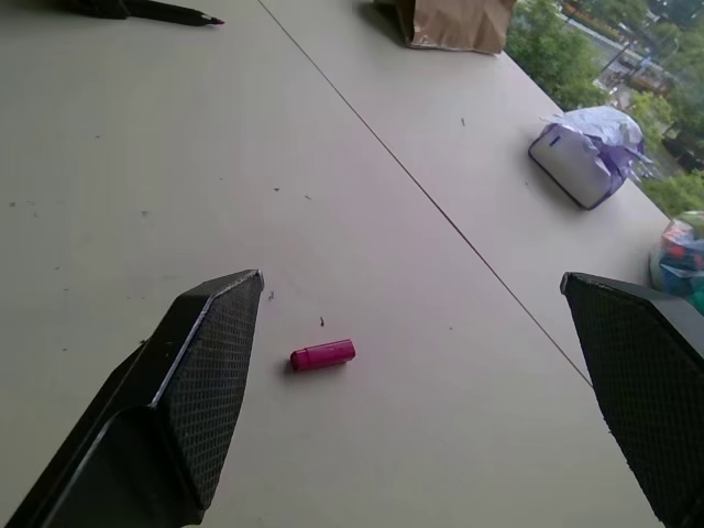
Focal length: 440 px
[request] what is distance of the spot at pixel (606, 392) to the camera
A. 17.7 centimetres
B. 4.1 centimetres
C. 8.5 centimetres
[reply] C
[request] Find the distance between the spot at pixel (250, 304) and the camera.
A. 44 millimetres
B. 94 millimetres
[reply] B
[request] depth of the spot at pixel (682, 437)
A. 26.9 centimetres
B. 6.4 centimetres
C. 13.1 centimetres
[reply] B
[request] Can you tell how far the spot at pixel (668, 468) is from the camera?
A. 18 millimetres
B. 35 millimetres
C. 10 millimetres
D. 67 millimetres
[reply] D
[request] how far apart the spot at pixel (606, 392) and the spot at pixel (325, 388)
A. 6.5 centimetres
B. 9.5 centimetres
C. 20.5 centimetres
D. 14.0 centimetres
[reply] D
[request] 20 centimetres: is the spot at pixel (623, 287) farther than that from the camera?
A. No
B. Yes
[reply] A
